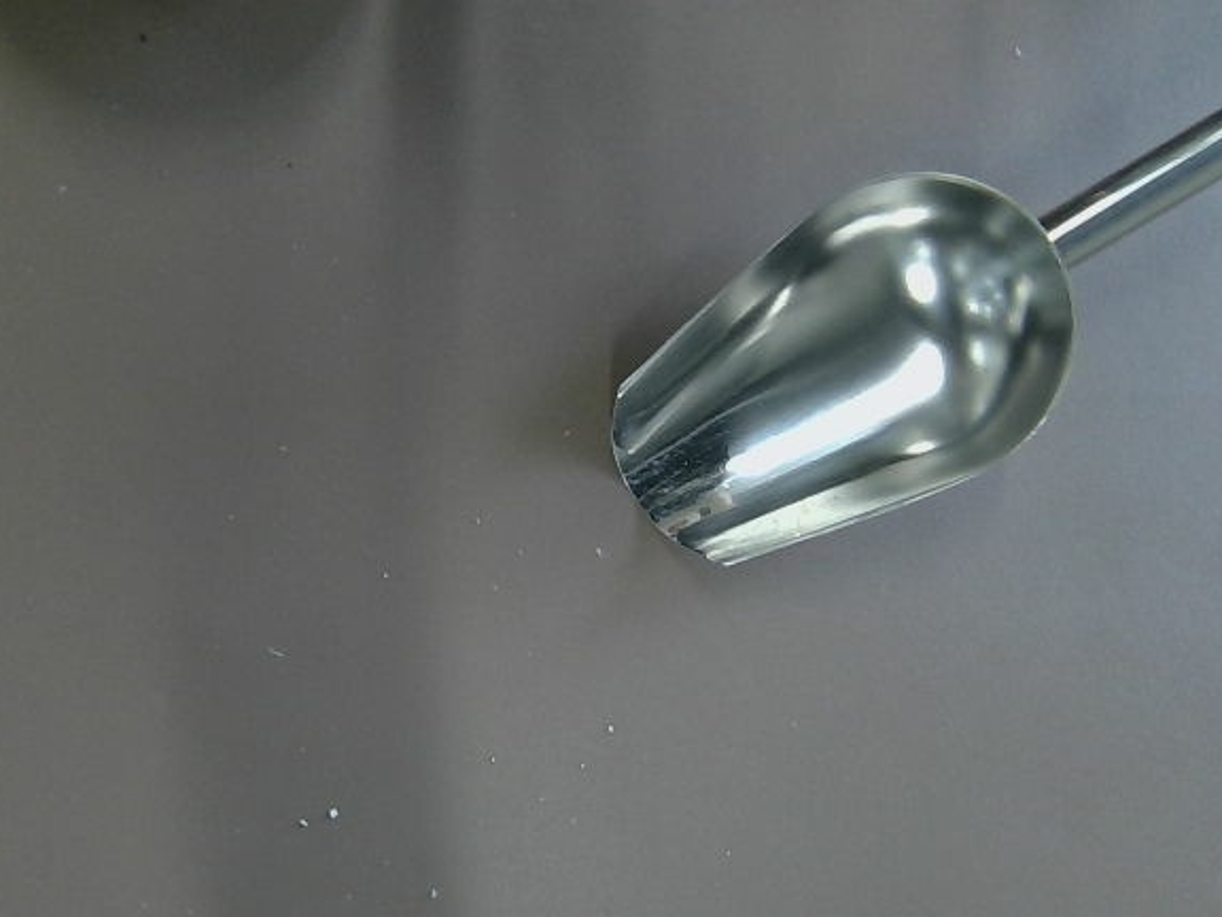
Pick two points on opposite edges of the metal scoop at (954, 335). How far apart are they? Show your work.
Actual size ≈ 9.4 cm
Endpoints: (878, 183), (1011, 449)
Apparent size = √((1011 - 878)² + (449 - 183)²) = 297 px
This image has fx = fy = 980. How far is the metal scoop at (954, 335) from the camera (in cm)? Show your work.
Distance = focal length × actual size / apparent size = 980 × 9.4 / 297 = 31.0 cm
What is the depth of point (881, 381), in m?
0.320
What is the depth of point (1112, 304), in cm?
34.3
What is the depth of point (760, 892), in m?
0.351
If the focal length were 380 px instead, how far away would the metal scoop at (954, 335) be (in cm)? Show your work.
Distance = focal length × actual size / apparent size = 380 × 9.4 / 297 = 12.0 cm
